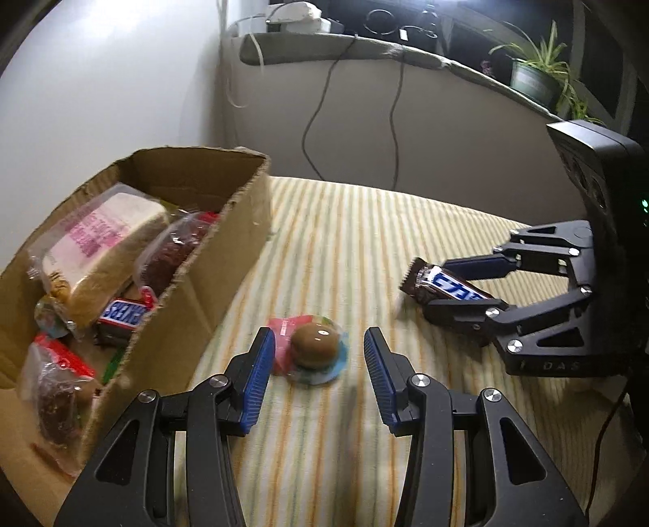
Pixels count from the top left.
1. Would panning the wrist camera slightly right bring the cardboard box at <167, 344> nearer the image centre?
No.
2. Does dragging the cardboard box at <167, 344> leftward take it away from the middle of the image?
Yes.
